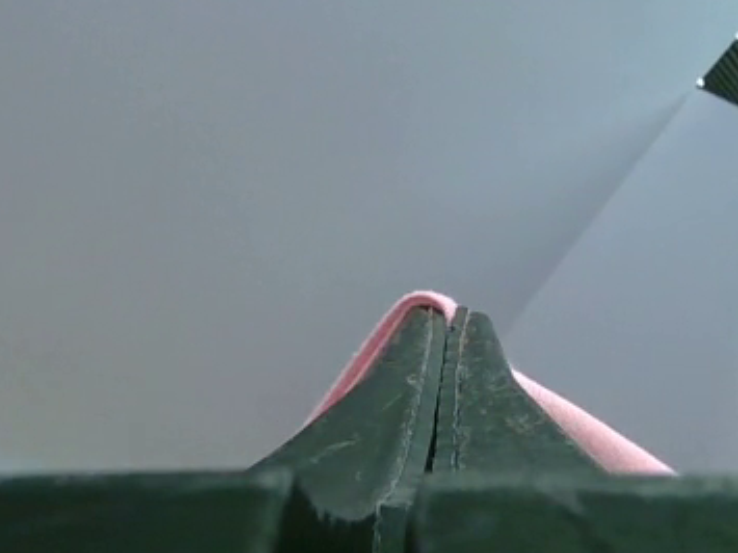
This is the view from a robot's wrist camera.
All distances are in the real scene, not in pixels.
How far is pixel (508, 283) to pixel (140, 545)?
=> 1228 mm or so.
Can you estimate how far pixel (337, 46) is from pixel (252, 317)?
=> Best guess: 366 mm.
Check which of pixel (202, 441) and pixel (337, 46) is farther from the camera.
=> Pixel (202, 441) is further away.
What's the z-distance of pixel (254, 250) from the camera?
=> 1014 mm or so.
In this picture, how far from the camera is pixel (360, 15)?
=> 893 mm from the camera.
